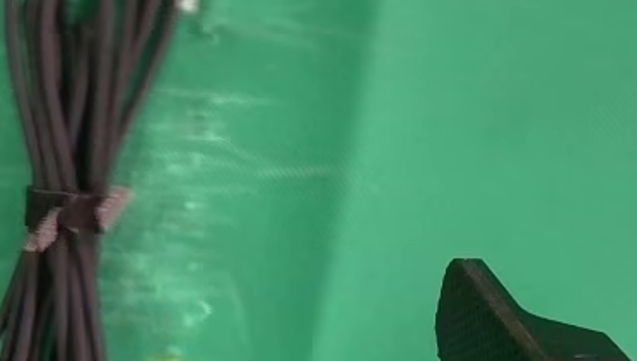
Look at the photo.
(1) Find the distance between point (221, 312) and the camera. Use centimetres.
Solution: 25 centimetres.
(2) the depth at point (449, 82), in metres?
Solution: 0.25 metres.
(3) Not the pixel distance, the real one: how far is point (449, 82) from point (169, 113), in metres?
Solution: 0.09 metres.
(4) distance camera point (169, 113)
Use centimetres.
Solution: 24 centimetres.
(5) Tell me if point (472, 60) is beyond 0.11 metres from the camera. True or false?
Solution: True.
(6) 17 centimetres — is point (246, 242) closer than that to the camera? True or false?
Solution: False.
